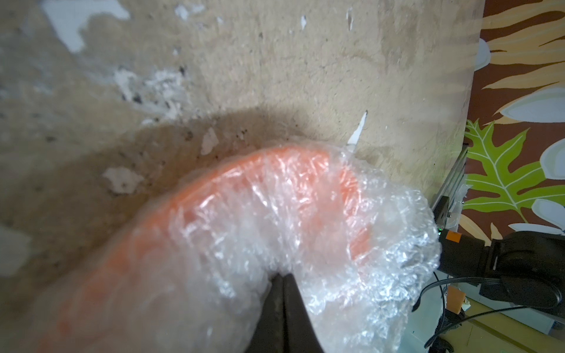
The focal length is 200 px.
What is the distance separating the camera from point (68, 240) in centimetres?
5.0

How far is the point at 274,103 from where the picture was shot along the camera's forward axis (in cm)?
8.2

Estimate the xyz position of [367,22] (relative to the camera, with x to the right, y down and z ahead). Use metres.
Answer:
(0.050, -0.082, 0.114)

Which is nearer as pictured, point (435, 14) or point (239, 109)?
point (239, 109)

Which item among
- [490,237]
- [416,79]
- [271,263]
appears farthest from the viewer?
[490,237]

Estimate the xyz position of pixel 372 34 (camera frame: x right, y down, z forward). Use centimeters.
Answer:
(5.5, -7.9, 11.9)

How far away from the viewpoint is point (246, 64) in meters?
0.071

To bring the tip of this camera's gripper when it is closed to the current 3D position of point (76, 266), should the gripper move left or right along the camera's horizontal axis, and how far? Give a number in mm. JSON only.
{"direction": "left", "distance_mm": 54}

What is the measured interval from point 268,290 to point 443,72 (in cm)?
29.8

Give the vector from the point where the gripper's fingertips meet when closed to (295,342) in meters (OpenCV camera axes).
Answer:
(0.004, -0.003, -0.037)

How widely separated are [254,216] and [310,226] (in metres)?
0.034

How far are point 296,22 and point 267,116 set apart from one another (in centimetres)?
3.9

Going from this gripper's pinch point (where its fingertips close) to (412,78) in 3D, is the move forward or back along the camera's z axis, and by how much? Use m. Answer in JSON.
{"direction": "forward", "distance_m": 0.079}

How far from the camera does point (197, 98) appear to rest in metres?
0.063

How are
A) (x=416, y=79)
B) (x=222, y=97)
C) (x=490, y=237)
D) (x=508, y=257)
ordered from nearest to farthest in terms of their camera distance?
(x=222, y=97)
(x=416, y=79)
(x=508, y=257)
(x=490, y=237)

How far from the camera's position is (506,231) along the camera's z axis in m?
0.472

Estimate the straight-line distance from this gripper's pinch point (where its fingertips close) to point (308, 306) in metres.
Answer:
0.025

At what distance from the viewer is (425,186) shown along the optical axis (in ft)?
0.918

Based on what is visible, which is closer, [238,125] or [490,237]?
[238,125]

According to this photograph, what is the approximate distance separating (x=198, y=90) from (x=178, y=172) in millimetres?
25

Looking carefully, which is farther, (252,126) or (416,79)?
(416,79)

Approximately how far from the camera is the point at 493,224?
0.487 meters

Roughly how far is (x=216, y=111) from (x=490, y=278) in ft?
1.260

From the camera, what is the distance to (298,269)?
0.324 ft

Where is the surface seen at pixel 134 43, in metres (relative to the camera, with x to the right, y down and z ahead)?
(-0.038, -0.032, 0.051)

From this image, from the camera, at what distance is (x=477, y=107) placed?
423 mm

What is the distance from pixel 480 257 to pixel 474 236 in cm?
35.4
